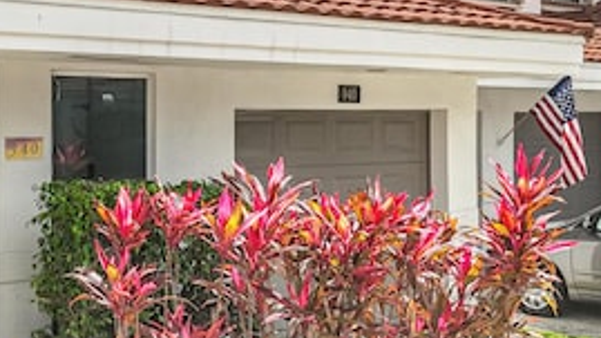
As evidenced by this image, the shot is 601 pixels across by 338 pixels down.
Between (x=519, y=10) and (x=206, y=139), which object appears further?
(x=519, y=10)

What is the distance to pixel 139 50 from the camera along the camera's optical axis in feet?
23.3

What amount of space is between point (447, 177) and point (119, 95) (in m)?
4.35

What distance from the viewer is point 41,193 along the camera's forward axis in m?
7.35

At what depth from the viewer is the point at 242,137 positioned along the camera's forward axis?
974 centimetres

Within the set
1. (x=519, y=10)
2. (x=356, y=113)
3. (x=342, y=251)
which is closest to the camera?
(x=342, y=251)

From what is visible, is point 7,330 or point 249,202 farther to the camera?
point 7,330

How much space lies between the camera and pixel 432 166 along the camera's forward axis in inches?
442

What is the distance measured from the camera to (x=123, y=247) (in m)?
5.55

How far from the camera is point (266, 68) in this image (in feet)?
29.1

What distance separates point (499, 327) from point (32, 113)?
3.79 m

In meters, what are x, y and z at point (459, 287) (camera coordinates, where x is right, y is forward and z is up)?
(0.95, 6.14, -0.72)

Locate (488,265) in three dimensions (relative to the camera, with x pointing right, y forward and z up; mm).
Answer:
(1114, 6087, -575)

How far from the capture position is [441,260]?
239 inches

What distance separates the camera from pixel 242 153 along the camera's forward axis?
32.1 ft

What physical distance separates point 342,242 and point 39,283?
2769mm

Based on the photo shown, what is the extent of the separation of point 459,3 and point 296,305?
6696 millimetres

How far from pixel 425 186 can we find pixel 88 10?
563 centimetres

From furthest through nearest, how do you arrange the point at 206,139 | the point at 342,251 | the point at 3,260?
the point at 206,139, the point at 3,260, the point at 342,251

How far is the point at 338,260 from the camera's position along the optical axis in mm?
5480

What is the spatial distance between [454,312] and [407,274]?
1.27ft

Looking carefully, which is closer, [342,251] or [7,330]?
[342,251]

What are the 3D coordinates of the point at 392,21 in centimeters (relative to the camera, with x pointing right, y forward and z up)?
(81, 891, 133)
